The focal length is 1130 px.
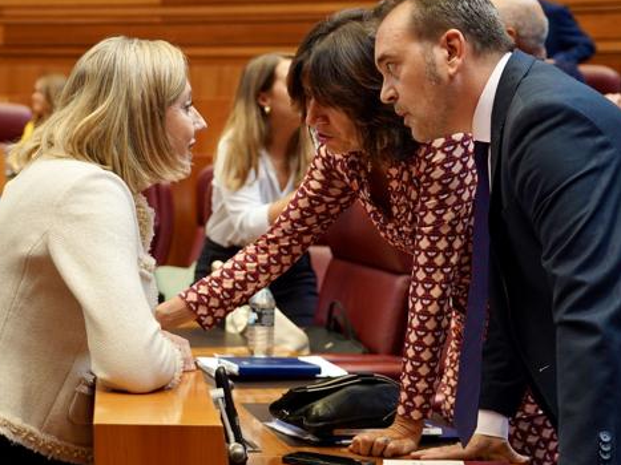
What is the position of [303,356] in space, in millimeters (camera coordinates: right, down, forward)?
(-15, 281, 2563)

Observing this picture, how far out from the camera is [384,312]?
305cm

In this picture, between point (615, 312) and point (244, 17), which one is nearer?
point (615, 312)

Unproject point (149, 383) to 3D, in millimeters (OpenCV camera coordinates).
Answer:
(-209, 196, 1475)

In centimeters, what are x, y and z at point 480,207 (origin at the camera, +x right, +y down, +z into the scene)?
(23, -3, 151)

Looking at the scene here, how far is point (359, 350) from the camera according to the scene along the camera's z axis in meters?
2.96

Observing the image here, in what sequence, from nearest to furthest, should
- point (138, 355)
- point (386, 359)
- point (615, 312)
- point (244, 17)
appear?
point (615, 312), point (138, 355), point (386, 359), point (244, 17)

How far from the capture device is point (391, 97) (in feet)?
4.95

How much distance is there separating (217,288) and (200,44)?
6.33 m

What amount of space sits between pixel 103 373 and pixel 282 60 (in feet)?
8.31

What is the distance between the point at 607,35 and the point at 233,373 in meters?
5.11

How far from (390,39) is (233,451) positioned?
64cm

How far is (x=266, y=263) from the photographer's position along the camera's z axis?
217cm

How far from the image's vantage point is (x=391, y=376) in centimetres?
266

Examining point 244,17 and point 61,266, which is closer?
point 61,266

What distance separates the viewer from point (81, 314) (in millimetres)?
1570

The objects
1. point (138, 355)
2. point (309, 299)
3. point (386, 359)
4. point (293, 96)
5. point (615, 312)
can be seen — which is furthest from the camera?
point (309, 299)

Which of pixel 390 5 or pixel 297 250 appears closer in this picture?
pixel 390 5

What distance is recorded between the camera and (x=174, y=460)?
4.30 ft

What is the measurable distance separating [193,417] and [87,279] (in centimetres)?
24

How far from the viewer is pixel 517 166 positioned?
4.24 feet

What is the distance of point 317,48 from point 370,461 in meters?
0.70

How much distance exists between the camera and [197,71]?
8.20m
